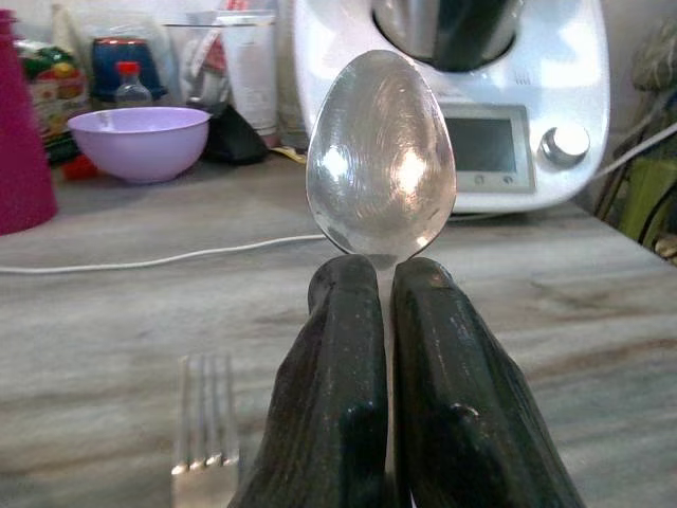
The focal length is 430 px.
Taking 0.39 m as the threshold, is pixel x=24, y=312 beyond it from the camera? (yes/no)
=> no
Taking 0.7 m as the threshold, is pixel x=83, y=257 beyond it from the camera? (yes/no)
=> no
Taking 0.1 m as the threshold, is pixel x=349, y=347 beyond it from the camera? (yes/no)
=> no
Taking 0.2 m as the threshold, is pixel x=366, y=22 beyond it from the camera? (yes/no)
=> yes
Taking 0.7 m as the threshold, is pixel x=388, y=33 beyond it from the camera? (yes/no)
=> no
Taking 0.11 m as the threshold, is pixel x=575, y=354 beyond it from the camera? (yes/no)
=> yes
